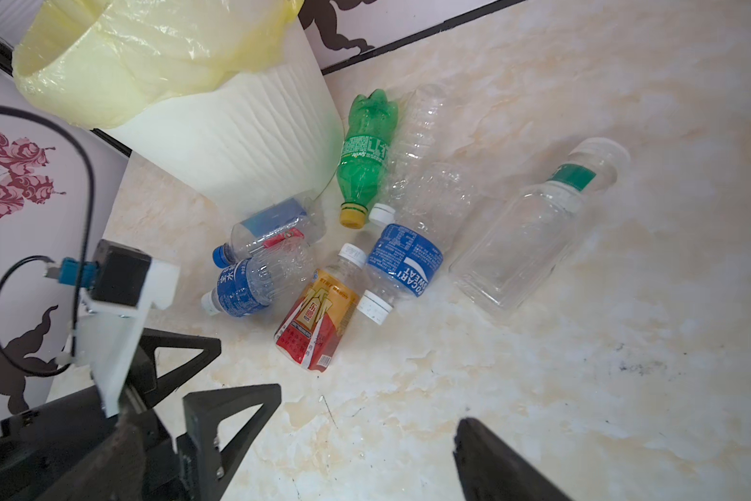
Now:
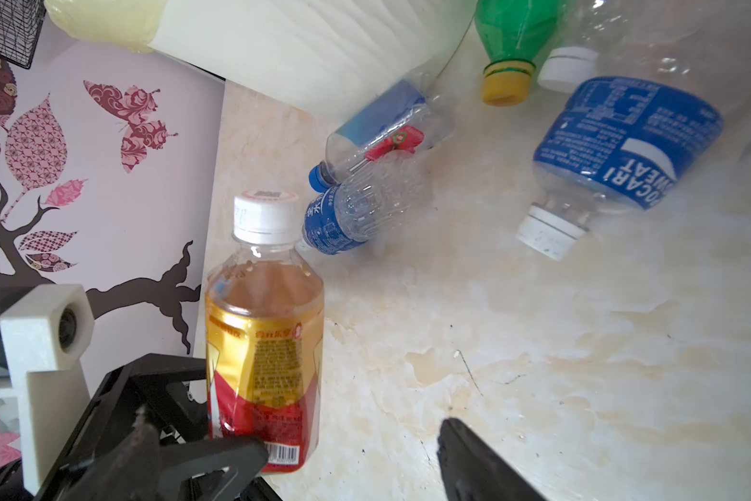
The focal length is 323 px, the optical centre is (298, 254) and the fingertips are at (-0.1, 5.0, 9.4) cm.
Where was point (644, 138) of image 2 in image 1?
[412, 258]
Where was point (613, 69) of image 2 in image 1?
[400, 221]
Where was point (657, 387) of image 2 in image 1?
[429, 403]
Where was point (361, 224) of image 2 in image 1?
[268, 290]
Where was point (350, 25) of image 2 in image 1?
[263, 158]
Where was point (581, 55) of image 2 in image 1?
[388, 209]
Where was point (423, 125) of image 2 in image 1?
[304, 230]
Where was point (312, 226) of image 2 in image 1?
[225, 291]
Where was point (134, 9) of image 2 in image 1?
[109, 109]
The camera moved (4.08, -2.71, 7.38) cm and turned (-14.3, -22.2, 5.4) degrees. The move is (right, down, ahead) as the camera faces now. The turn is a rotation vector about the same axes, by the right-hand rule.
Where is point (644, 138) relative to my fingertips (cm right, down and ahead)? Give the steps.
Same point in image 1: (412, 258)
Lens distortion: small
With the camera's turn undone = (412, 258) rotated by (14.3, 22.2, -5.4) degrees = (590, 143)
Shift in x = 590 - 644 = -54 px
Pixels from centre = 590 - 298 = 292 px
Depth = (focal length * move right - pixels from centre * move ahead) / shift = (323 * 4.08 - 292 * 7.38) / (-54) = (1317.84 - 2154.96) / (-54) = -837.12 / (-54) = 15.5 cm
Right of the camera: about 16.7 cm
Down from the camera: about -5.1 cm
Offset = (right, down, depth) - fingertips = (16.7, -5.1, 15.5) - (-0.1, 5.0, 9.4) = (16.8, -10.1, 6.1) cm
Would the fingertips close on that exact spot? no
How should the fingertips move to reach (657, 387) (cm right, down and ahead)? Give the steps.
Same point in image 1: (429, 403)
Lens distortion: small, but non-square pixels can throw off triangulation
Estimated depth: about 18.2 cm
Right of the camera: about 20.3 cm
Down from the camera: about 7.1 cm
Offset = (right, down, depth) - fingertips = (20.3, 7.1, 18.2) - (-0.1, 5.0, 9.4) = (20.4, 2.1, 8.8) cm
Would the fingertips close on that exact spot? no
